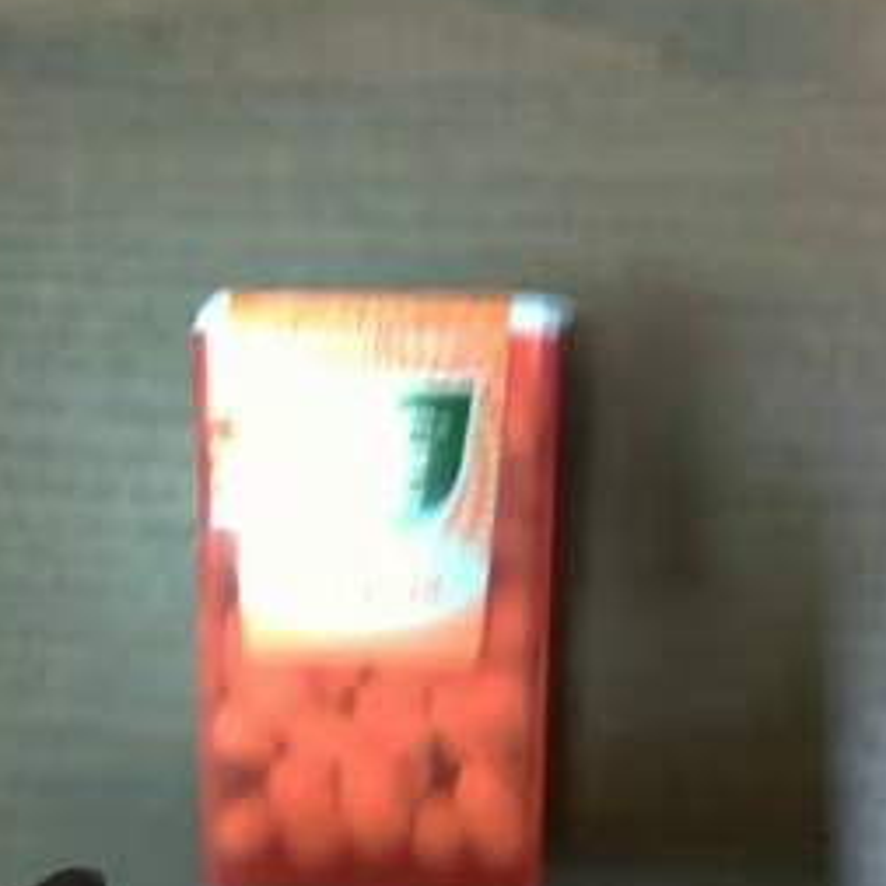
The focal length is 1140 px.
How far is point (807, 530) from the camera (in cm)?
13.1
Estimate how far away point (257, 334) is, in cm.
11.7
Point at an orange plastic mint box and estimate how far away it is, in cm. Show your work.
Position in the image: (376, 393)
Edge pixels: (200, 597), (550, 603)
Size in pixels = sqrt((550 - 200)^2 + (603 - 597)^2) = 350 px
True size ≈ 3.6 cm
Depth = focal length * true size / size in pixels = 1140 * 3.6 / 350 = 11.7 cm
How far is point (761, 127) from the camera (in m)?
0.13
